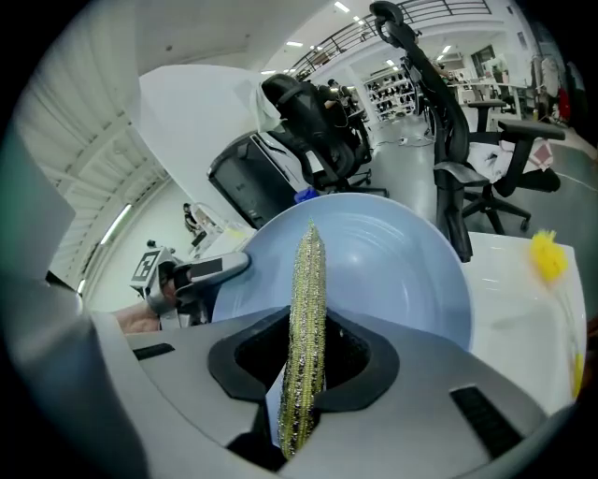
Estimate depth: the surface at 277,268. Around 18.3 cm.
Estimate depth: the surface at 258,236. Around 19.8 cm.
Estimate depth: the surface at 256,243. Around 19.6 cm.
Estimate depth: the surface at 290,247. Around 18.8 cm.
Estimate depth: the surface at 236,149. Around 98.3 cm.
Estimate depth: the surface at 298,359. Around 6.4 cm.
